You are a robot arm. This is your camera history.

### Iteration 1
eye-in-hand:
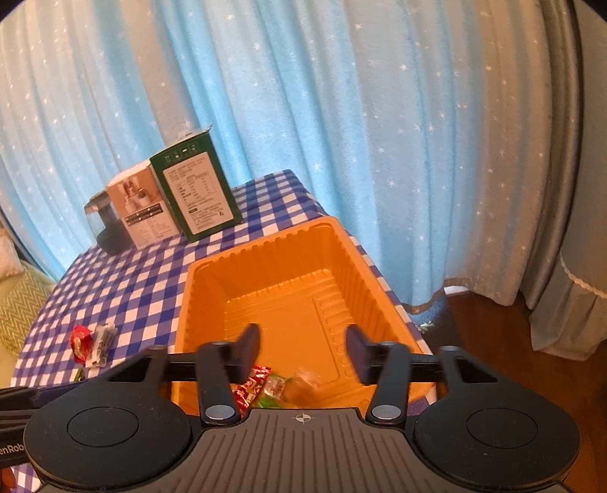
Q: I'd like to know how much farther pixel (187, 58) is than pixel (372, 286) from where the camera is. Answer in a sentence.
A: Relative to pixel (372, 286), pixel (187, 58) is further back by 35.2 cm.
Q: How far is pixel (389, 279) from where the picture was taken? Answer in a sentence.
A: From where the picture was taken, pixel (389, 279) is about 108.2 cm away.
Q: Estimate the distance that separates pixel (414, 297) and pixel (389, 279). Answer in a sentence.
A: The straight-line distance between pixel (414, 297) and pixel (389, 279) is 14.1 cm.
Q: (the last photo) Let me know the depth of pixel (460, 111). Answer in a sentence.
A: The depth of pixel (460, 111) is 68.7 cm.
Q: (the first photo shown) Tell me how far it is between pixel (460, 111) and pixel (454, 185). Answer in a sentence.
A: The 3D distance between pixel (460, 111) and pixel (454, 185) comes to 26.6 cm.

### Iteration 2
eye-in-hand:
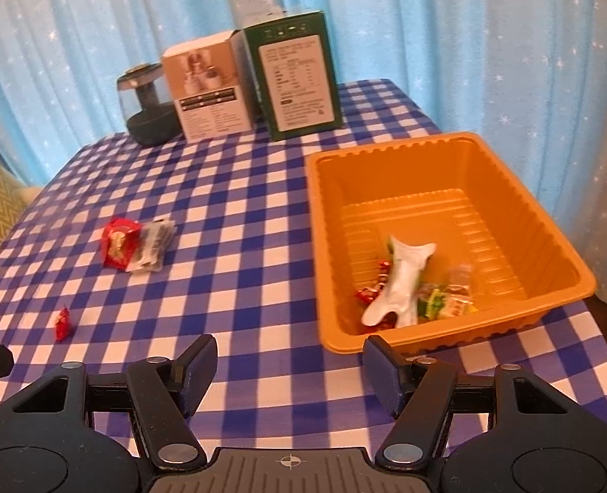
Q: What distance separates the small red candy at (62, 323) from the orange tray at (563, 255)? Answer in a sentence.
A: The real-world distance between the small red candy at (62, 323) and the orange tray at (563, 255) is approximately 50.3 cm.

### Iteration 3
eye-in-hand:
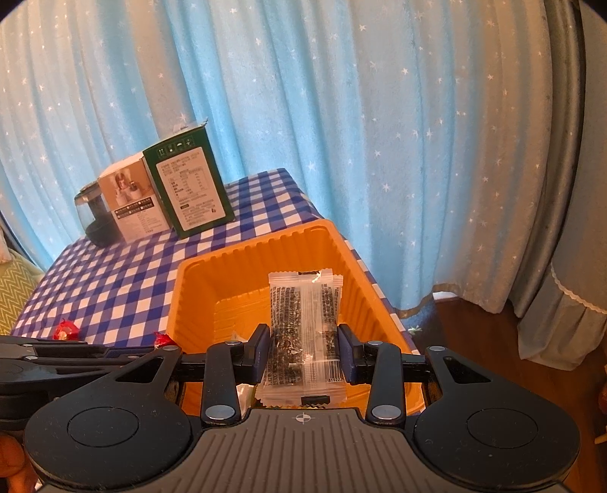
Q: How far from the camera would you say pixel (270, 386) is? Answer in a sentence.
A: Looking through the camera, pixel (270, 386) is about 12.5 cm away.
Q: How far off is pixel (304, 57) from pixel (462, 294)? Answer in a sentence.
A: Taking depth into account, pixel (462, 294) and pixel (304, 57) are 116.3 cm apart.

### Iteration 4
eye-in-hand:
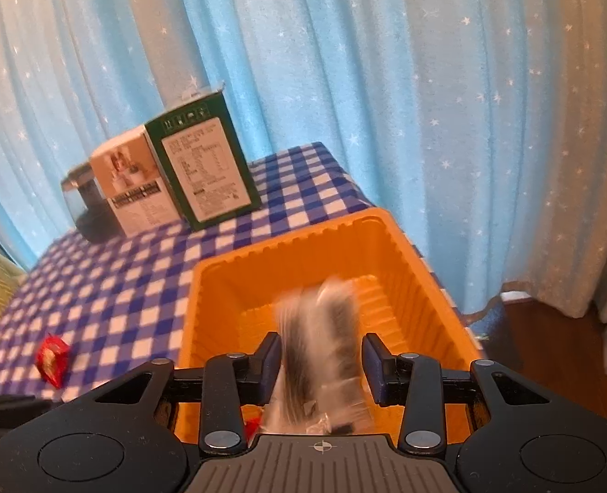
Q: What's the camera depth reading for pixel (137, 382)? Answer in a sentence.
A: The depth of pixel (137, 382) is 7.8 cm.
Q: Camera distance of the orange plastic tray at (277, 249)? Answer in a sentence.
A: The orange plastic tray at (277, 249) is at a depth of 35.6 cm.
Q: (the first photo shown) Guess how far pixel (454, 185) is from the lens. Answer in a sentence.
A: Pixel (454, 185) is at a depth of 85.7 cm.

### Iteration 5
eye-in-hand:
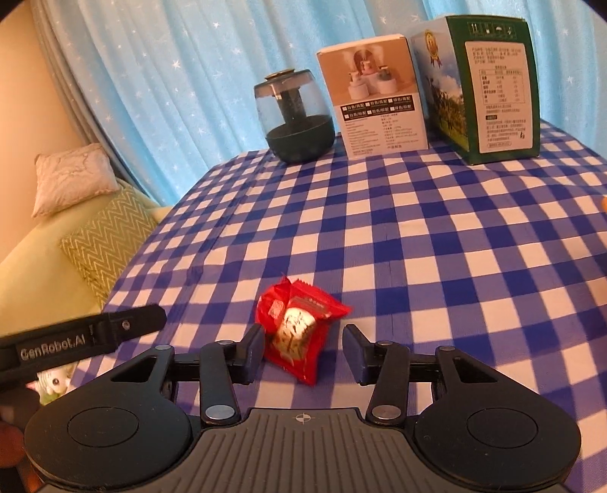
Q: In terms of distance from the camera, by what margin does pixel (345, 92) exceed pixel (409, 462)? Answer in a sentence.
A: Relative to the camera, pixel (345, 92) is deeper than pixel (409, 462) by 32.0 cm.

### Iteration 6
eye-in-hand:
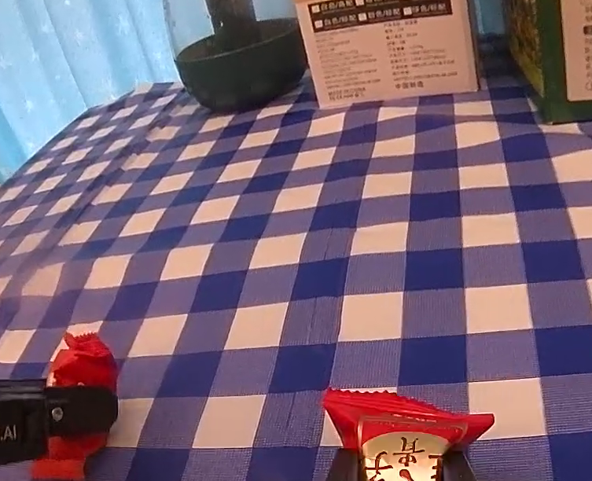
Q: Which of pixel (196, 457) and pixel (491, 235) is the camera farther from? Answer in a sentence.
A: Depth comparison of pixel (196, 457) and pixel (491, 235): the farther is pixel (491, 235).
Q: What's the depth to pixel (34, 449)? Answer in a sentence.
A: The range from the camera to pixel (34, 449) is 16.2 cm.
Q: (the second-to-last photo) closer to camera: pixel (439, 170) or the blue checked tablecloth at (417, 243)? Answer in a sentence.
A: Checking pixel (439, 170) against the blue checked tablecloth at (417, 243), the one with less depth is the blue checked tablecloth at (417, 243).
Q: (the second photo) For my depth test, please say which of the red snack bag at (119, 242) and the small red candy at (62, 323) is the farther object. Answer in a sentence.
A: Of the red snack bag at (119, 242) and the small red candy at (62, 323), the more remote from the camera is the red snack bag.
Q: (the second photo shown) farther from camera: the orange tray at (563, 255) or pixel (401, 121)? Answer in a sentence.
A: Depth comparison of the orange tray at (563, 255) and pixel (401, 121): the farther is pixel (401, 121).
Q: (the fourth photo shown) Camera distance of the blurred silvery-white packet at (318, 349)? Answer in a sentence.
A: From the lens, the blurred silvery-white packet at (318, 349) is about 13.2 cm away.
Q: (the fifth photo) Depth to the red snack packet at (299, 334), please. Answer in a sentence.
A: The red snack packet at (299, 334) is at a depth of 18.2 cm.
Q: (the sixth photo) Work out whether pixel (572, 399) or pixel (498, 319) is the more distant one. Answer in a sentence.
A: From the camera's viewpoint, the farther of pixel (572, 399) and pixel (498, 319) is pixel (498, 319).
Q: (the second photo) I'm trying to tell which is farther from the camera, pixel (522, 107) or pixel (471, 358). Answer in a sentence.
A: Of the pair pixel (522, 107) and pixel (471, 358), the one farther out is pixel (522, 107).
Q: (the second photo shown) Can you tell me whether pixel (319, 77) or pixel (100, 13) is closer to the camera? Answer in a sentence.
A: In the depth comparison of pixel (319, 77) and pixel (100, 13), the closer one is pixel (319, 77).
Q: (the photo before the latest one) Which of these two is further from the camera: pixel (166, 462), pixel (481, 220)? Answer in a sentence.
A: Of pixel (166, 462) and pixel (481, 220), the more remote from the camera is pixel (481, 220).
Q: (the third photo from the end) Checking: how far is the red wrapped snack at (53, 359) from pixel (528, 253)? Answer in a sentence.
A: As the crow flies, the red wrapped snack at (53, 359) to pixel (528, 253) is 128.9 cm.
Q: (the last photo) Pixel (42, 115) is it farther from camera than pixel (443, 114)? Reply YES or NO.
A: YES.
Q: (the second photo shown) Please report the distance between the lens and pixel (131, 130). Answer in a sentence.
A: The distance between the lens and pixel (131, 130) is 72.4 cm.
